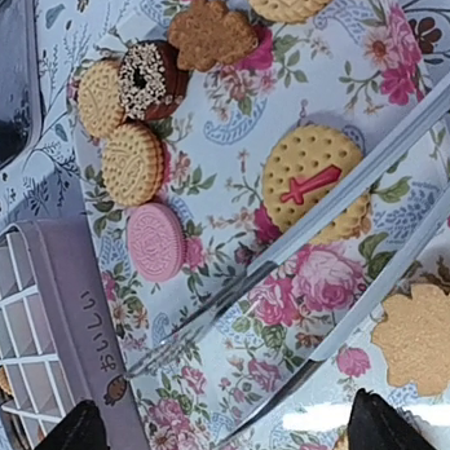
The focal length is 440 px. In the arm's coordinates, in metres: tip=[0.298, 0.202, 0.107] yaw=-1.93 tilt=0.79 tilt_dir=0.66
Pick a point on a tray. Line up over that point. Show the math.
Tray: pixel (326, 276)
Spot straight below the gripper: (370, 320)
Error right in the image: about -0.025 m
Error up in the image: about 0.012 m
Image right, in the arm's axes = (cos(yaw), sin(yaw)) = (cos(-1.93), sin(-1.93)) = (-0.352, -0.936)
Image up, in the arm's axes = (-sin(yaw), cos(yaw)) = (0.936, -0.352)
Move = error right * image right + error up * image up = -0.025 * (-0.352, -0.936) + 0.012 * (0.936, -0.352) = (0.020, 0.019) m
Goal = tip + move = (0.298, 0.202) + (0.020, 0.019) = (0.318, 0.221) m
Distance to move = sqrt(0.020^2 + 0.019^2) = 0.028 m
Lined up to begin with (within 0.02 m)? 0.028 >= 0.02, so no
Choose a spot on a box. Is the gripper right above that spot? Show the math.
Box: pixel (52, 314)
Spot straight below the gripper: (370, 320)
Error right in the image: about -0.173 m
Error up in the image: about -0.024 m
Image right, in the arm's axes = (cos(yaw), sin(yaw)) = (cos(-1.93), sin(-1.93)) = (-0.352, -0.936)
Image up, in the arm's axes = (-sin(yaw), cos(yaw)) = (0.936, -0.352)
Move = error right * image right + error up * image up = -0.173 * (-0.352, -0.936) + (-0.024) * (0.936, -0.352) = (0.038, 0.170) m
Goal = tip + move = (0.298, 0.202) + (0.038, 0.170) = (0.336, 0.372) m
Distance to move = sqrt(0.038^2 + 0.170^2) = 0.174 m
Lined up (within 0.02 m)? 0.174 >= 0.02, so no
